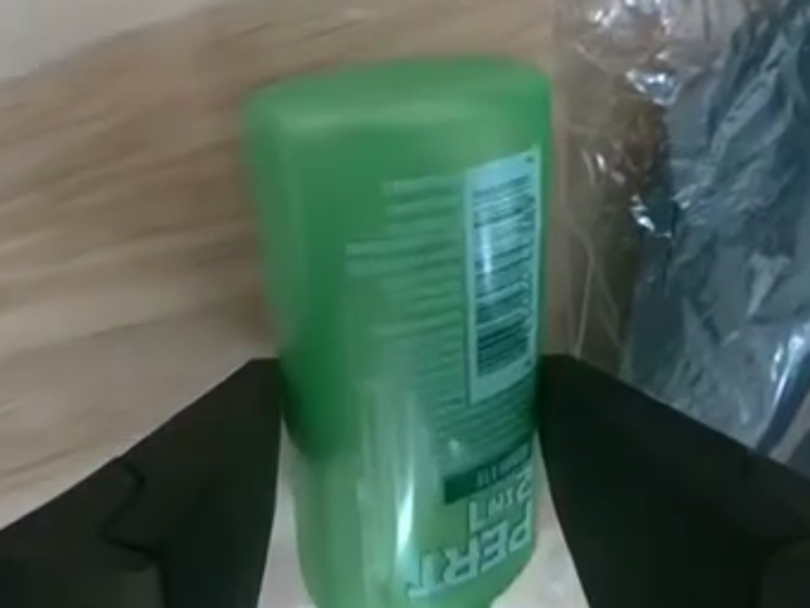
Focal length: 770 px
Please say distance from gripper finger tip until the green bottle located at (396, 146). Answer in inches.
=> 1.6 in
